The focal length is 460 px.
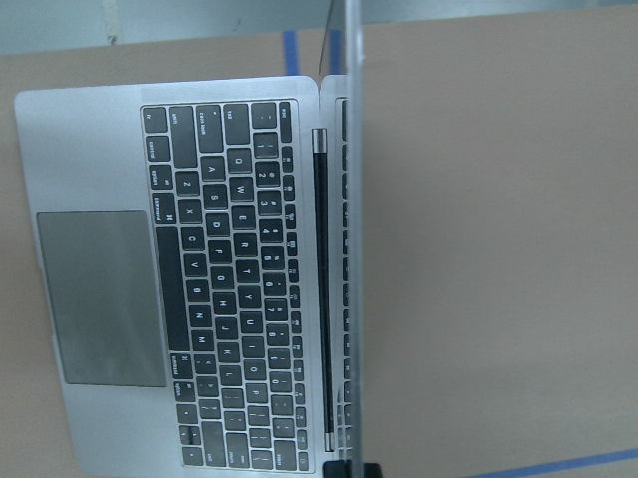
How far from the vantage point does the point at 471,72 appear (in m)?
0.35

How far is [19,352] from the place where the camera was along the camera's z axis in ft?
1.21

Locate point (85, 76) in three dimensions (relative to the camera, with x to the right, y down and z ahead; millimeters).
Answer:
(-165, -117, 326)

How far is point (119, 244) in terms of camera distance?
0.34 metres

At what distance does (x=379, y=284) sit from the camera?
0.38 meters

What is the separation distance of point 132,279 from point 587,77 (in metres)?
0.38

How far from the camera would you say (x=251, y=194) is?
1.069 ft

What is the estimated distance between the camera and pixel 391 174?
0.36 metres

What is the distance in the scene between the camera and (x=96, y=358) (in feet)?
1.21

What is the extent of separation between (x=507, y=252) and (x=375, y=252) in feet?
0.36

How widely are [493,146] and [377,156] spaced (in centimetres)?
9.2

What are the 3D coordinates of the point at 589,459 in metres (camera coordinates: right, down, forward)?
(0.252, 0.204, 0.428)

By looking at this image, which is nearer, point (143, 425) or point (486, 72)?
point (486, 72)

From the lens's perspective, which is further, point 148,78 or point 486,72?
point 486,72

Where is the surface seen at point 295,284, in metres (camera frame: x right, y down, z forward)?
(-0.017, 0.032, 0.341)

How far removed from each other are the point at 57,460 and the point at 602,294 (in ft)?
1.59

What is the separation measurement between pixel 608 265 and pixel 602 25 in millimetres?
191

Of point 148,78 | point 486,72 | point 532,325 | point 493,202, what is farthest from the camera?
point 532,325

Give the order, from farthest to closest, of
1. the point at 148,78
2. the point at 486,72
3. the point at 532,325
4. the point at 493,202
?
the point at 532,325
the point at 493,202
the point at 486,72
the point at 148,78

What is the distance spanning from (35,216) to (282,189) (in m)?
0.19

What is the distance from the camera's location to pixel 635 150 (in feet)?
1.21

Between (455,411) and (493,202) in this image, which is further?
(455,411)

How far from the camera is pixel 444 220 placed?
37.1 centimetres
